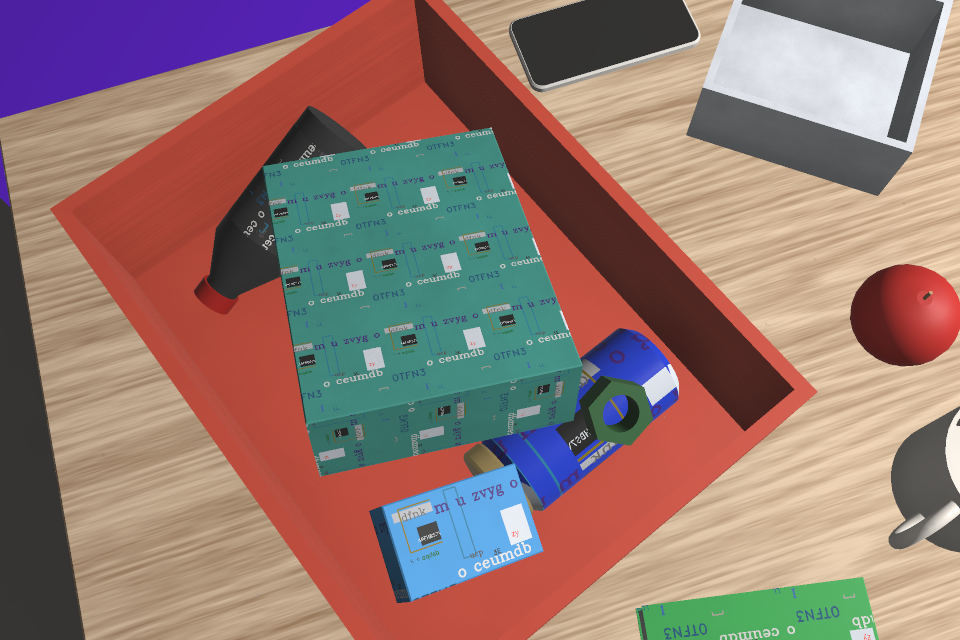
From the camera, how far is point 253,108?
2.179 feet

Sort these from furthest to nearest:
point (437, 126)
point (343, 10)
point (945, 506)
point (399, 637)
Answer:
point (343, 10) → point (437, 126) → point (399, 637) → point (945, 506)

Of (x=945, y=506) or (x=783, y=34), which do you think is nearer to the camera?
(x=945, y=506)

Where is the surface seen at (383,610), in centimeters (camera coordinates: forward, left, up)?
(64.3, 6.5, -19.7)

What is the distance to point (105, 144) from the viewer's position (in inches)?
30.54

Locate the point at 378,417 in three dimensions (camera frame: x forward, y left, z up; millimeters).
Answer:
(504, 54, -52)

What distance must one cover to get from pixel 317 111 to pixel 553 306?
0.839ft

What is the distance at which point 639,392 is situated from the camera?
23.68 inches

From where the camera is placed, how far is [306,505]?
2.193 ft

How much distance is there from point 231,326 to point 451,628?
0.274 meters

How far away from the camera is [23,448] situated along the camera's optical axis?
2.564ft

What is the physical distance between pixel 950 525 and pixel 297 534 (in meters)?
0.413

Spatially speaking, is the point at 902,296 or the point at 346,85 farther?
the point at 346,85

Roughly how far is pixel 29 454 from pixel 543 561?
0.443m

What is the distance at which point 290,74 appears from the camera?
0.662 m

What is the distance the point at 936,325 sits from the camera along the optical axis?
64.2 cm

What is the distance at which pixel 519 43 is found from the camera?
2.595 feet

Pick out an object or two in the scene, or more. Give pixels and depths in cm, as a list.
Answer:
- box (455, 533): 56.1 cm
- nut (631, 418): 61.3 cm
